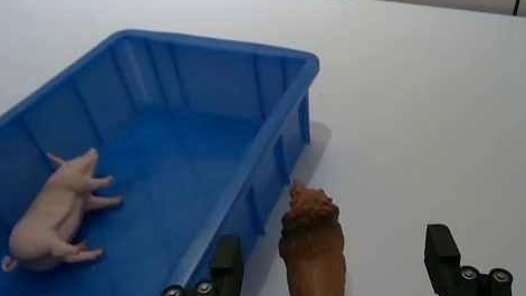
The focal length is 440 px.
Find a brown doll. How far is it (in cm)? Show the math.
Location: (314, 252)
Endpoints: (284, 260), (344, 256)
Apparent span = sqrt((344 - 284)**2 + (260 - 256)**2) = 60 px
Actual span ~ 3.1 cm
Depth = focal length * actual span / apparent span = 440 * 3.1 / 60 = 22.7 cm
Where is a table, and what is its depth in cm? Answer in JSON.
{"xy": [501, 118], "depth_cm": 38.5}
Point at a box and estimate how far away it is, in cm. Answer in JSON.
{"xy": [292, 64], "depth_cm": 32.9}
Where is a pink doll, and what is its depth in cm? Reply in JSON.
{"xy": [59, 208], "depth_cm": 27.1}
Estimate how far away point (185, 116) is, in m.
0.387
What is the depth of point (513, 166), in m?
0.343
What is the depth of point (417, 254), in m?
0.283
